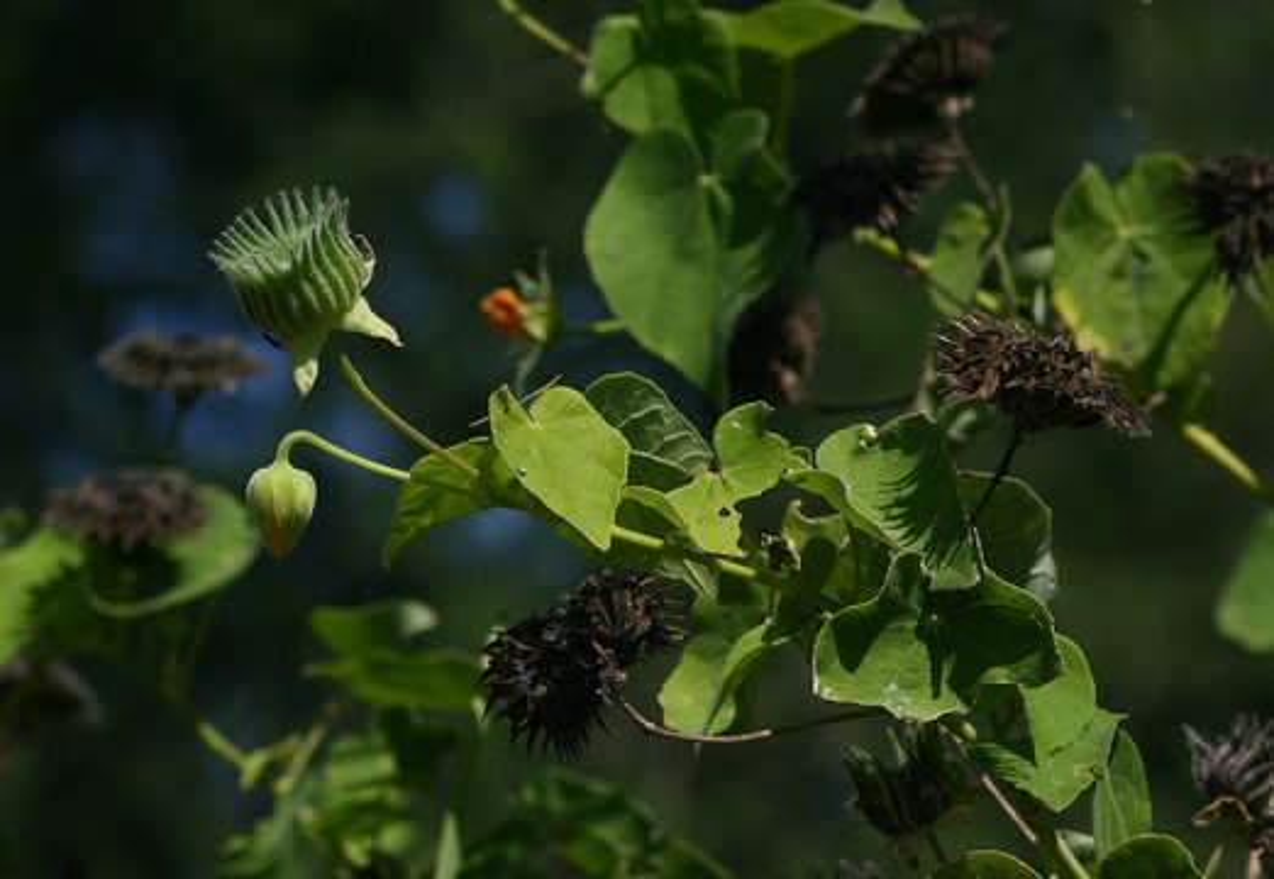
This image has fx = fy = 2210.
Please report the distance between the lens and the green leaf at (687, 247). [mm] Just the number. 311
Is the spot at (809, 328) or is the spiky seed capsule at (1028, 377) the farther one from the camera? spot at (809, 328)
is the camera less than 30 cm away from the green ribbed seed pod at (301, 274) yes
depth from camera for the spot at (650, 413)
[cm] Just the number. 24.7
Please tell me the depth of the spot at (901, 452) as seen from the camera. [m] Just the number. 0.239
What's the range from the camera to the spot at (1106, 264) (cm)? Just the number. 31.0
